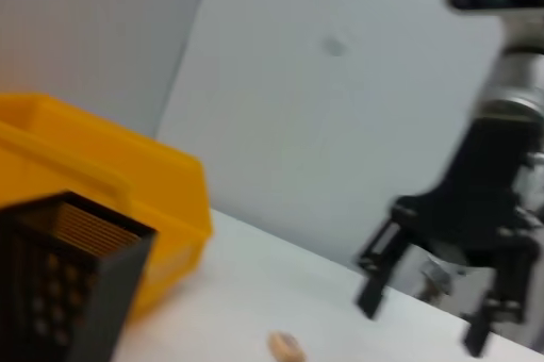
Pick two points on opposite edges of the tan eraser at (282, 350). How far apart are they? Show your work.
Actual size ≈ 2.4 cm
Edge pixels: (273, 356), (297, 343)
Size in the image = sqrt((297 - 273)^2 + (356 - 343)^2) = 27 px
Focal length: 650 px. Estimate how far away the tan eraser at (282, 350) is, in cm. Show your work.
Distance from the camera = focal length * actual size / size in the image = 650 * 2.4 / 27 = 57.8 cm
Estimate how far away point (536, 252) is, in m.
0.397
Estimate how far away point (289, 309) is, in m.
0.643
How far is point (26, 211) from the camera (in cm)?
38.8
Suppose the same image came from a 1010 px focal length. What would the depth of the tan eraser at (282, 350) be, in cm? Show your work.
Distance from the camera = focal length * actual size / size in the image = 1010 * 2.4 / 27 = 89.8 cm
